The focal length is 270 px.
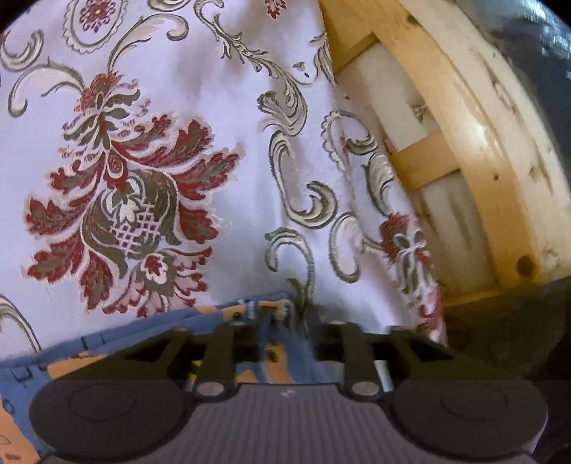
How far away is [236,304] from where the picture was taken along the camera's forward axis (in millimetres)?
170

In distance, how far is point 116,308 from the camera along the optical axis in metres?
0.134

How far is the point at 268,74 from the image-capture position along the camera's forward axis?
199 mm

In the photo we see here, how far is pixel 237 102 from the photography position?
0.591ft

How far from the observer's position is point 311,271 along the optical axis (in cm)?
15.9

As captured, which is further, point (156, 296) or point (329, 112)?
point (329, 112)

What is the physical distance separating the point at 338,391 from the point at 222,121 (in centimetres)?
17.9

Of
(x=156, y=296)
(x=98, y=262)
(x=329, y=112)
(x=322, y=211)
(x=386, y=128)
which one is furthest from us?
(x=386, y=128)

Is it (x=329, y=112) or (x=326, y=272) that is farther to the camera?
(x=329, y=112)

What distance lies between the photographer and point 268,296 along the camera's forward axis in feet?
0.538

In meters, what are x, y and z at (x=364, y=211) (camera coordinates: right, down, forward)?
(0.065, -0.030, 0.218)

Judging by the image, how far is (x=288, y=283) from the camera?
0.525 ft

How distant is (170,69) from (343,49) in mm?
227

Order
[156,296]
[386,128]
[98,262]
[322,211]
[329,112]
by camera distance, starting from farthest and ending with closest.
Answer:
[386,128] → [329,112] → [322,211] → [156,296] → [98,262]

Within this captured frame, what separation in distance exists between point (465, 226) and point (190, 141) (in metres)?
0.297

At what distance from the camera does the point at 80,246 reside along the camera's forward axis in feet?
0.415

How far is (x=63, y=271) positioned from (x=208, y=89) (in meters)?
0.166

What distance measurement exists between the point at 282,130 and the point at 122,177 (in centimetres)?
11.7

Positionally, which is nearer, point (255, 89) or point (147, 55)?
point (147, 55)

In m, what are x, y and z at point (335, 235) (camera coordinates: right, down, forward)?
(0.031, -0.008, 0.169)

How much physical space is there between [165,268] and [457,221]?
1.003 ft

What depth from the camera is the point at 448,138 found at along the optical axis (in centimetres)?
22.3

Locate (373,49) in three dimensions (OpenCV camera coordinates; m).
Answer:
(0.108, -0.252, 0.254)
